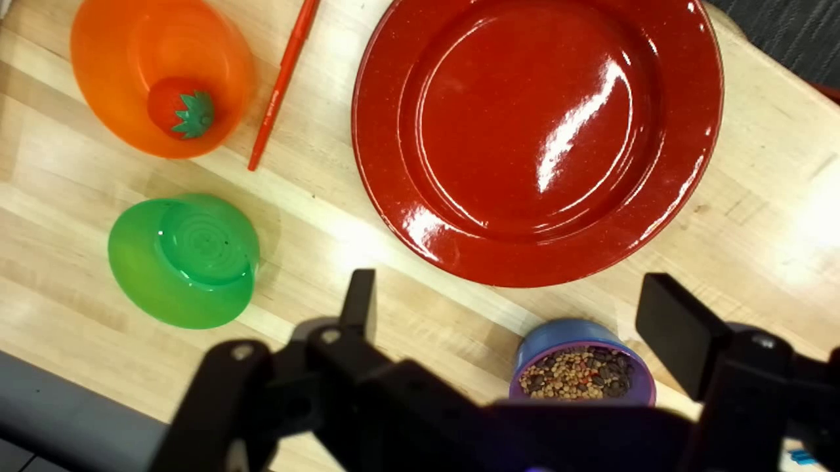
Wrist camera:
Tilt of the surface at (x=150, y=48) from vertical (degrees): 80
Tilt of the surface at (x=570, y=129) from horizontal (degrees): 0
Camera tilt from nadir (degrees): 24
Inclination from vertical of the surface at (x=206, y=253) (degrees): 89
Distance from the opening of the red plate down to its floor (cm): 2.1
